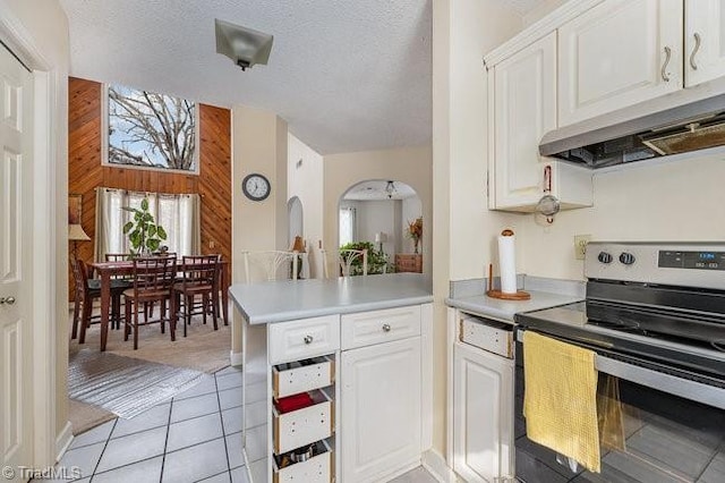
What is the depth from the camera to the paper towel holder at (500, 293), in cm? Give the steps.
Edge pixels: (489, 267), (530, 299)
True size across the view: about 24.3 cm
Apparent size = sqrt((530 - 489)^2 + (299 - 267)^2) = 52 px
Focal length: about 330 px
Depth = focal length * true size / apparent size = 330 * 24.3 / 52 = 154.2 cm
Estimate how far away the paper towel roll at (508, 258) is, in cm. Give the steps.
Edge pixels: (505, 229), (509, 294)
True size across the view: about 30.4 cm
Apparent size = sqrt((509 - 505)^2 + (294 - 229)^2) = 65 px
Depth = focal length * true size / apparent size = 330 * 30.4 / 65 = 154.3 cm
